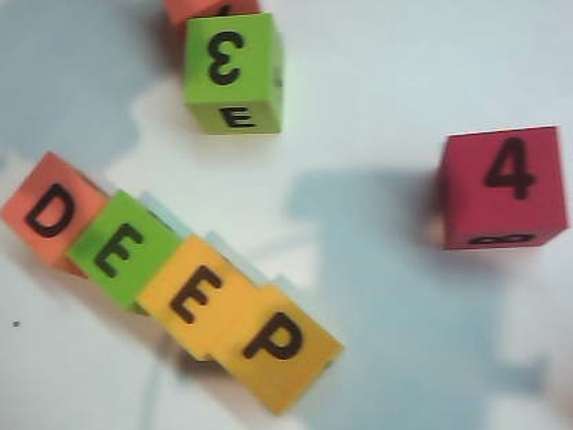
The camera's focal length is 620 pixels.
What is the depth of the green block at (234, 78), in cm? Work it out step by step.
Physical size ≈ 6.7 cm
Edges: (234, 15), (234, 132)
Size in pixels = 132 - 15 = 117 px
Distance from the camera = focal length · physical size / size in pixels = 620 · 6.7 / 117 = 35.5 cm
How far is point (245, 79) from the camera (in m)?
0.347
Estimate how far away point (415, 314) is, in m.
0.357
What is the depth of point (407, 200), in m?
0.366
